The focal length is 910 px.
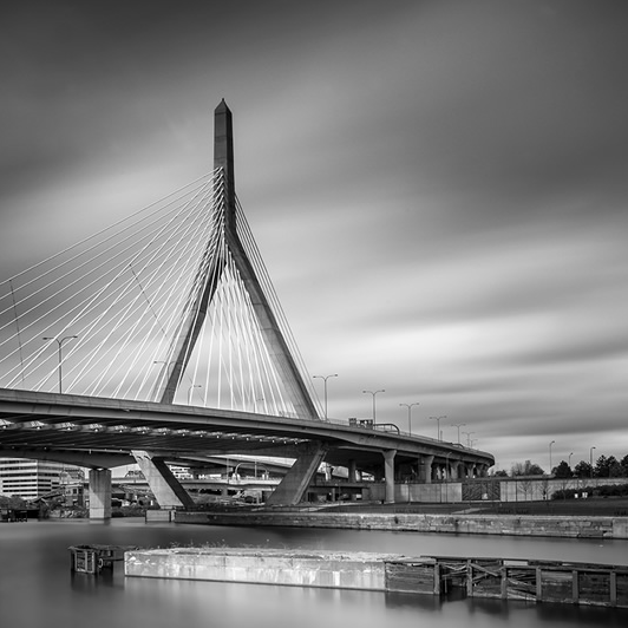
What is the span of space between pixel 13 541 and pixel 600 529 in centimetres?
4891

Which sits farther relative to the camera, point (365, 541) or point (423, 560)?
point (365, 541)

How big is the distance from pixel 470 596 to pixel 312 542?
3123 cm

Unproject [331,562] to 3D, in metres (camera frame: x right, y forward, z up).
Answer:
(0.67, 35.42, -9.74)

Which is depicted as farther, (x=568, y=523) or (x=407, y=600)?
(x=568, y=523)

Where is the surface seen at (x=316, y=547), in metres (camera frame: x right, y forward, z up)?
(0.18, 56.85, -14.67)

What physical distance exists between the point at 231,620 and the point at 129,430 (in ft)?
164

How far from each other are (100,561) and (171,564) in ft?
20.3

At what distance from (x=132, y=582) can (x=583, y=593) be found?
1948cm

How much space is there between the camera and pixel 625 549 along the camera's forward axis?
5043 cm

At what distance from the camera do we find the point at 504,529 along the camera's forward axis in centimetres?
6419

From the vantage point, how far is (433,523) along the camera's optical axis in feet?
235

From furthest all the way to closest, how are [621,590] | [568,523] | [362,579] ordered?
[568,523] > [362,579] > [621,590]

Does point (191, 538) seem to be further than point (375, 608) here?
Yes

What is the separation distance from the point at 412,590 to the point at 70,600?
13567mm

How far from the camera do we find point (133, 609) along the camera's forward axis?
32178 millimetres

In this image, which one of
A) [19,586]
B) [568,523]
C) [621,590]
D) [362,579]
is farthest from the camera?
[568,523]

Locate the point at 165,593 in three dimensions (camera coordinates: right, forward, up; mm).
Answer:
(-5912, 35959, -11146)

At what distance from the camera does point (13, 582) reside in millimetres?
42972

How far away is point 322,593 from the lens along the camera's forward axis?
1362 inches

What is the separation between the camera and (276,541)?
65378 millimetres

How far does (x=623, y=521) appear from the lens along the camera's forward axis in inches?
2244

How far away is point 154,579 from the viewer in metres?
40.1
